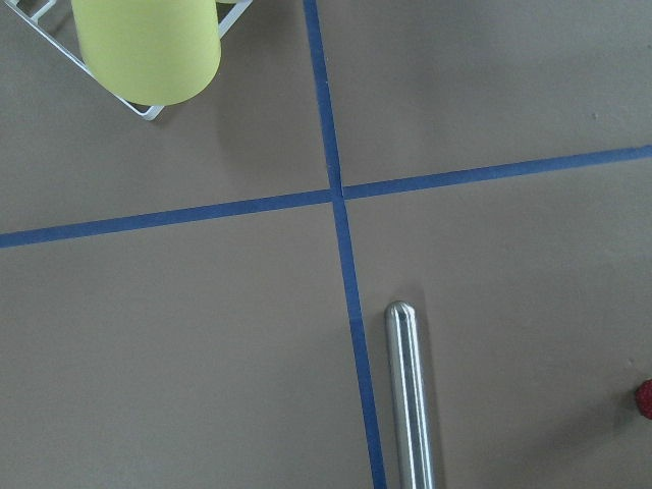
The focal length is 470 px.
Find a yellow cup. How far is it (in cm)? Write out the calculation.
Position in the image: (153, 51)
Edges: (82, 52), (220, 52)
Size in the image = 220 - 82 = 138 px
True size ≈ 7.0 cm
Distance from the camera = focal length * true size / size in the image = 470 * 7.0 / 138 = 23.8 cm
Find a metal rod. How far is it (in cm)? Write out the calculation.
Position in the image: (411, 413)
Edges: (394, 397), (424, 394)
Size in the image = sqrt((424 - 394)^2 + (397 - 394)^2) = 30 px
True size ≈ 2.2 cm
Distance from the camera = focal length * true size / size in the image = 470 * 2.2 / 30 = 34.5 cm
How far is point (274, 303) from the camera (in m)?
0.345
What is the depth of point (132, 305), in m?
0.339
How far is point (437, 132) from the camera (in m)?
0.354
